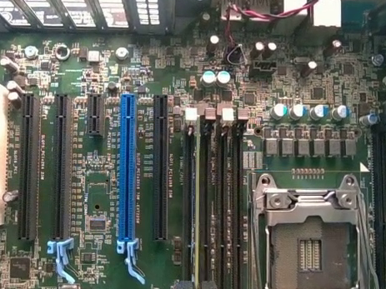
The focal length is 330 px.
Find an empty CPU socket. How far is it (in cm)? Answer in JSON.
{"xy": [311, 252], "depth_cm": 20.9}
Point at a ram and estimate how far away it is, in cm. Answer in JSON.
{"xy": [198, 202], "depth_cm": 20.4}
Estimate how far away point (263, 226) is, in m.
0.208
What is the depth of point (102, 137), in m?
0.210
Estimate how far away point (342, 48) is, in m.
0.220
